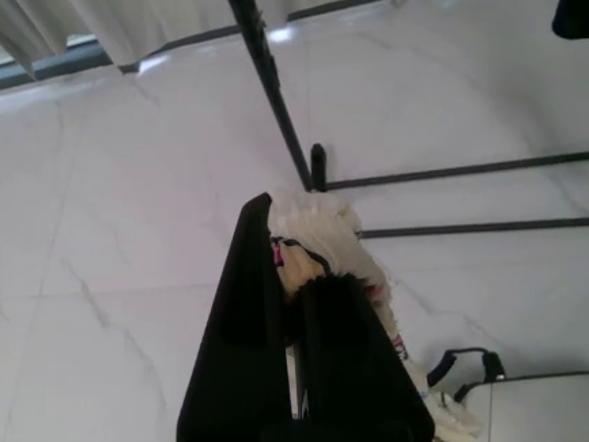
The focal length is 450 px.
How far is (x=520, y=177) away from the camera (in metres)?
1.09

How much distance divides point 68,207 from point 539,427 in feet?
4.20

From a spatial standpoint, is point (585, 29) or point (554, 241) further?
point (554, 241)

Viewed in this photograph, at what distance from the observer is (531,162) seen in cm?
110.3

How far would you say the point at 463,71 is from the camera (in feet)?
4.15

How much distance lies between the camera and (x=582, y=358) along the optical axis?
904mm

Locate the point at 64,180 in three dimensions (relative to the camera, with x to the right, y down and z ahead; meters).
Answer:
(-0.756, -0.134, 1.372)

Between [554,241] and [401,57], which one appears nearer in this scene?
[554,241]

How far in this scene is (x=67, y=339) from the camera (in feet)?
3.62

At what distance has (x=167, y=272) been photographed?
114.7cm

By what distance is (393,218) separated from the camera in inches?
43.59

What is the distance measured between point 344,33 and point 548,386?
3.707 feet

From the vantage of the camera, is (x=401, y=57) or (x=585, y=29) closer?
(x=585, y=29)

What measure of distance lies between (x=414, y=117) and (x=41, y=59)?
1.33 m

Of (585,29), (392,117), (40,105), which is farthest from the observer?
(40,105)

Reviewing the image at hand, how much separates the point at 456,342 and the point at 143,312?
735mm

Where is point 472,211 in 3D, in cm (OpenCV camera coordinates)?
(40.7, -2.2, 107.9)

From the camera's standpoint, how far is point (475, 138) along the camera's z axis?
1.17m

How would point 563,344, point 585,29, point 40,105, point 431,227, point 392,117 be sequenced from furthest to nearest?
point 40,105 > point 392,117 > point 431,227 > point 563,344 > point 585,29

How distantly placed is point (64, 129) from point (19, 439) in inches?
39.26

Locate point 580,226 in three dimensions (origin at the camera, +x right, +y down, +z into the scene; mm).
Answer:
(601, 12, 1016)

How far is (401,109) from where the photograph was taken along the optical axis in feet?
4.10

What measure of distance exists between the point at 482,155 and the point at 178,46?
1063 millimetres
